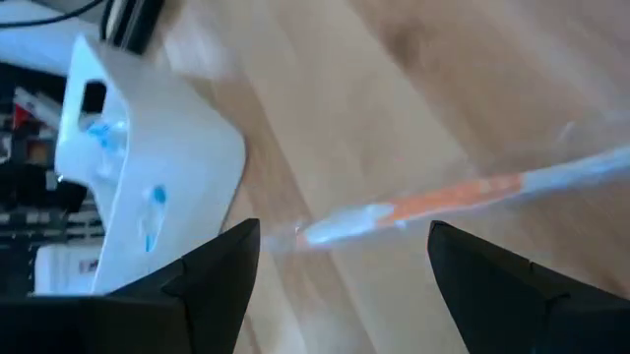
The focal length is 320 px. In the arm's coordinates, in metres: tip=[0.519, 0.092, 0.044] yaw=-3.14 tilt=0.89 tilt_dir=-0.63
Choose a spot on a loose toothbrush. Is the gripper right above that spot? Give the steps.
Loose toothbrush: pixel (444, 201)
Spot straight below the gripper: (416, 228)
Offset right in the picture ~ 0.013 m
Offset up in the picture ~ 0.012 m
Picture right, in the arm's axes = (cos(yaw), sin(yaw)) = (cos(-3.14), sin(-3.14)) = (-1.000, -0.002)
Picture up, in the arm's axes = (-sin(yaw), cos(yaw)) = (0.002, -1.000)
Move = offset right * picture right + offset up * picture up = 0.013 * (-1.000, -0.002) + 0.012 * (0.002, -1.000) = (-0.013, -0.012) m
New position = tip + move = (0.519, 0.092) + (-0.013, -0.012) = (0.506, 0.080) m
Length of the move = sqrt((-0.013)**2 + (-0.012)**2) = 0.018 m
Lined up (within 0.02 m)? 0.018 < 0.02, so yes
